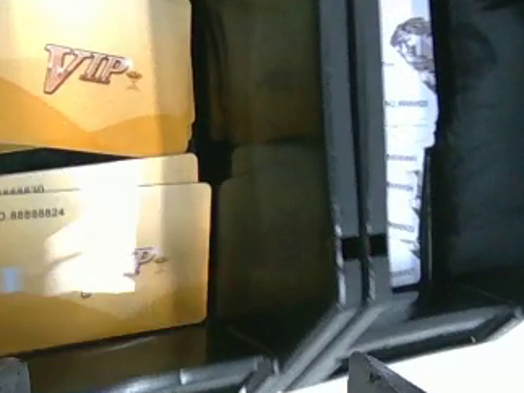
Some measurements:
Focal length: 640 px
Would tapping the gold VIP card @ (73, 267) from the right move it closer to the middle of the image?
No.
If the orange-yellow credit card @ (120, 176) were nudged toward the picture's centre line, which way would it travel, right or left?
Right.
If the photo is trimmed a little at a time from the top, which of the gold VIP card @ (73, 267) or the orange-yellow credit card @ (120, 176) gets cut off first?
The orange-yellow credit card.
